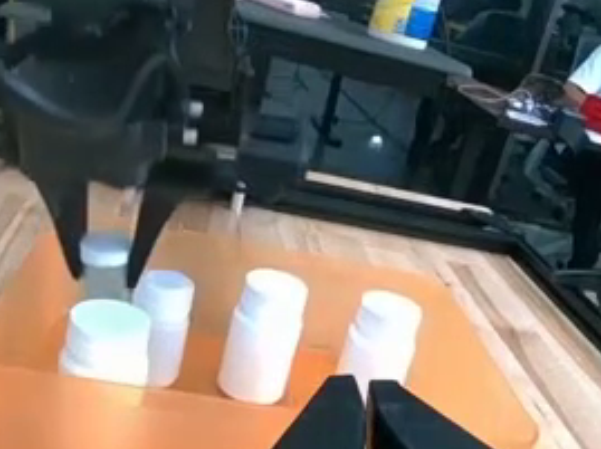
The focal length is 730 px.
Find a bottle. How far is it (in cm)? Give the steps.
Location: (269, 320)
Edge pixels: (231, 328), (296, 345)
Apparent span = sqrt((296 - 231)^2 + (345 - 328)^2) = 67 px
Actual span: about 3.8 cm
Distance from the camera = focal length * actual span / apparent span = 730 * 3.8 / 67 = 41.4 cm
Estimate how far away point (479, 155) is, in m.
2.916
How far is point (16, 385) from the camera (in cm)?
28.7
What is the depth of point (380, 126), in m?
3.394
